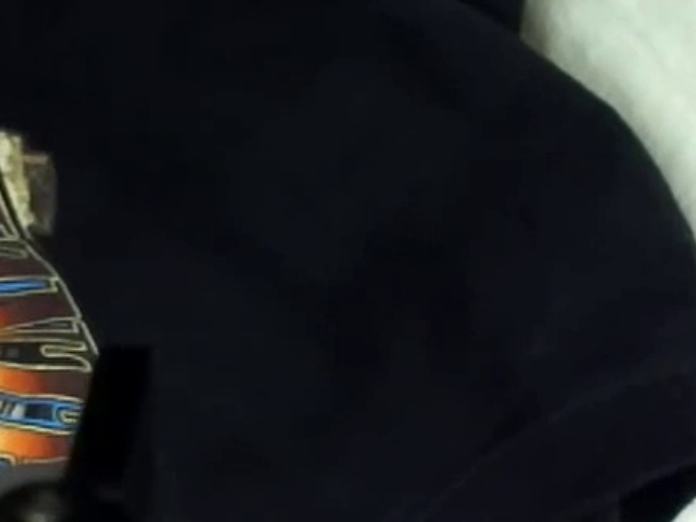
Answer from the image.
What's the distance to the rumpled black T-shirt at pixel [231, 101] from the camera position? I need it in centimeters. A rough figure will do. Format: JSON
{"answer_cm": 25}
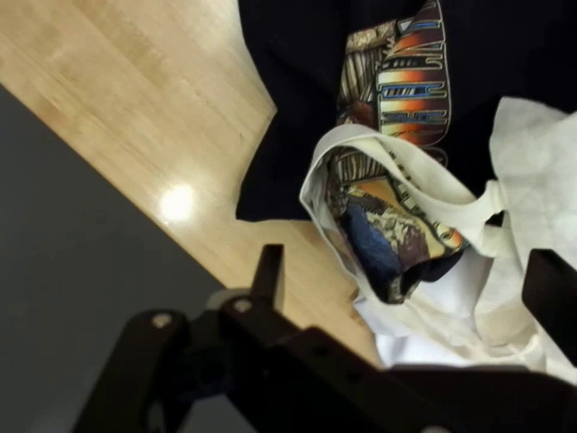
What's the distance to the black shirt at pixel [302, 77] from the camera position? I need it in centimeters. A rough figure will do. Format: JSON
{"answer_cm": 35}
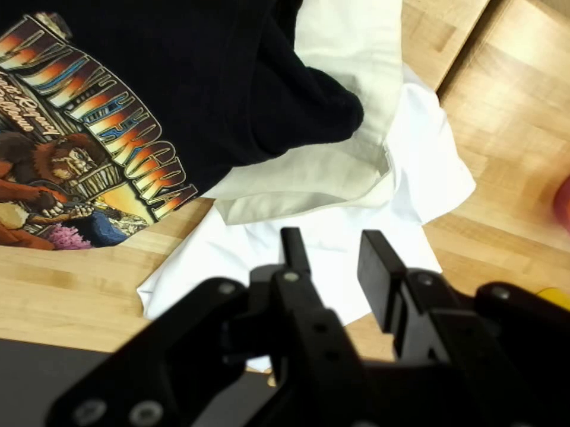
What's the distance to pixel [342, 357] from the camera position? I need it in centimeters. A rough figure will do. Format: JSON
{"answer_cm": 9}
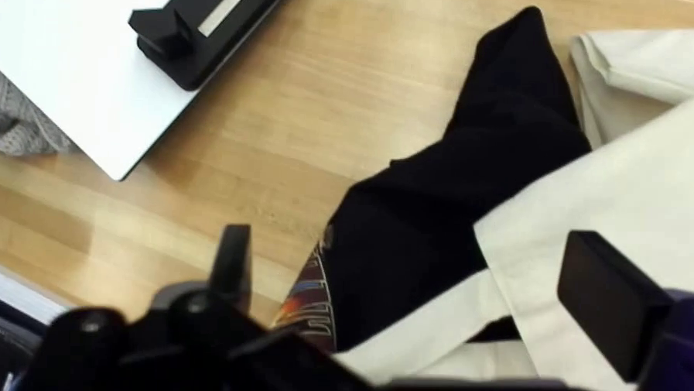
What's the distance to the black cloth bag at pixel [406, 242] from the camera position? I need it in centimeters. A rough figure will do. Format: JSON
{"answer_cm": 35}
